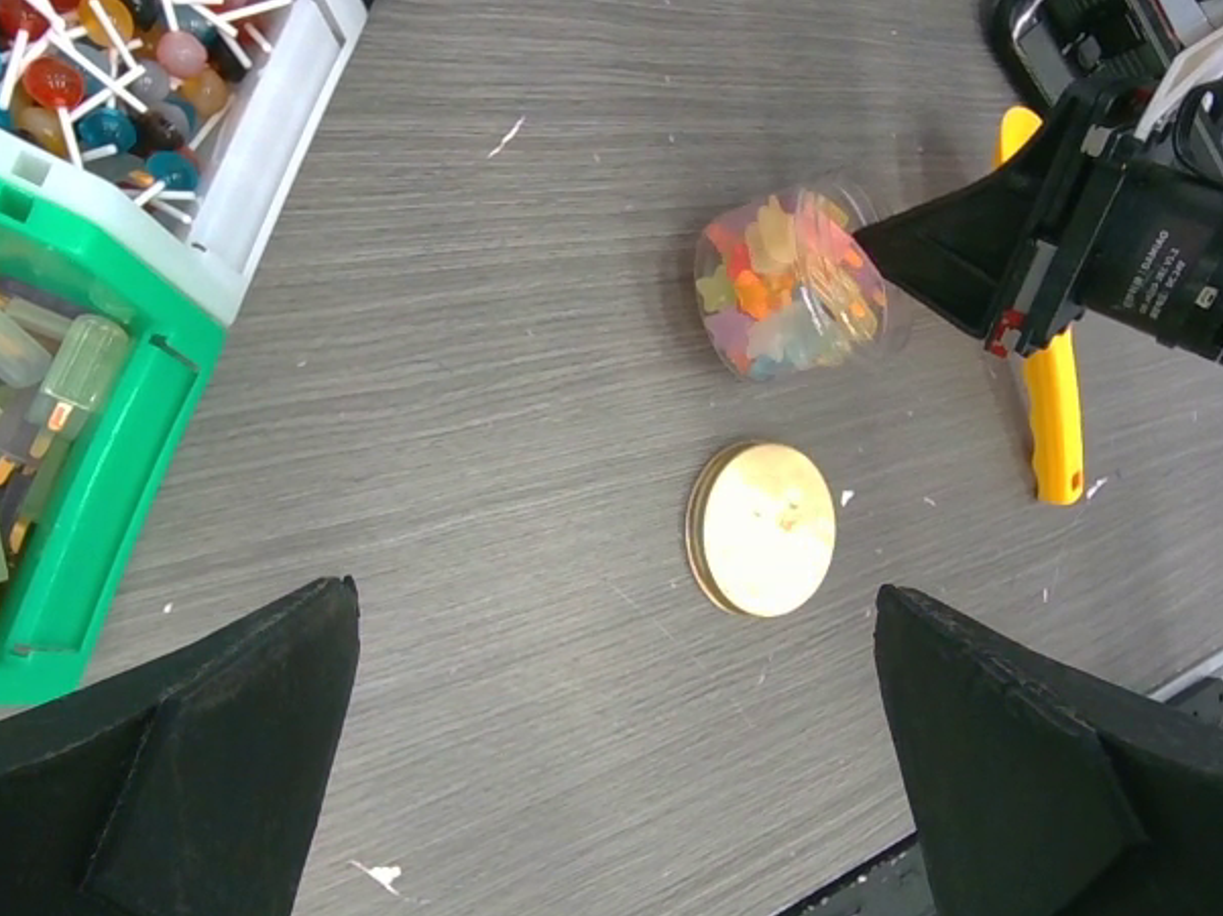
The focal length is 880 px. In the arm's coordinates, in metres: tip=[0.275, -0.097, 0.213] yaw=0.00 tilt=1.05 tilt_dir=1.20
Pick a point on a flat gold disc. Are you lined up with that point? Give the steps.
Flat gold disc: at (760, 528)
Spot straight below the gripper: (330, 571)
Offset right in the picture ≈ 0.193 m
Offset up in the picture ≈ 0.018 m
Picture right, in the arm's axes = (cos(yaw), sin(yaw)) = (cos(0.00), sin(0.00)) = (1.000, 0.000)
Picture up, in the arm's axes = (-sin(yaw), cos(yaw)) = (0.000, 1.000)
Move = offset right · picture right + offset up · picture up = 0.193 · (1.000, 0.000) + 0.018 · (0.000, 1.000) = (0.193, 0.018) m
Goal = tip + move = (0.275, -0.097) + (0.193, 0.018) = (0.468, -0.079) m
Distance to move = √(0.193² + 0.018²) = 0.194 m
Lined up (within 0.02 m)? 0.194 ≥ 0.02, so no
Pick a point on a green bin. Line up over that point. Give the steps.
Green bin: at (143, 393)
Spot straight below the gripper: (330, 571)
Offset right in the picture ≈ -0.065 m
Offset up in the picture ≈ 0.052 m
Picture right, in the arm's axes = (cos(yaw), sin(yaw)) = (cos(0.00), sin(0.00)) = (1.000, 0.000)
Picture up, in the arm's axes = (-sin(yaw), cos(yaw)) = (0.000, 1.000)
Move = offset right · picture right + offset up · picture up = -0.065 · (1.000, 0.000) + 0.052 · (0.000, 1.000) = (-0.065, 0.052) m
Goal = tip + move = (0.275, -0.097) + (-0.065, 0.052) = (0.210, -0.045) m
Distance to move = √((-0.065)² + 0.052²) = 0.083 m
Already lined up (within 0.02 m)? 0.083 ≥ 0.02, so no
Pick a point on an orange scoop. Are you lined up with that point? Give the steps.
Orange scoop: at (1049, 414)
Spot straight below the gripper: (330, 571)
Offset right in the picture ≈ 0.396 m
Offset up in the picture ≈ 0.087 m
Picture right, in the arm's axes = (cos(yaw), sin(yaw)) = (cos(0.00), sin(0.00)) = (1.000, 0.000)
Picture up, in the arm's axes = (-sin(yaw), cos(yaw)) = (0.000, 1.000)
Move = offset right · picture right + offset up · picture up = 0.396 · (1.000, 0.000) + 0.087 · (0.000, 1.000) = (0.396, 0.087) m
Goal = tip + move = (0.275, -0.097) + (0.396, 0.087) = (0.671, -0.010) m
Distance to move = √(0.396² + 0.087²) = 0.405 m
Lined up (within 0.02 m)? 0.405 ≥ 0.02, so no
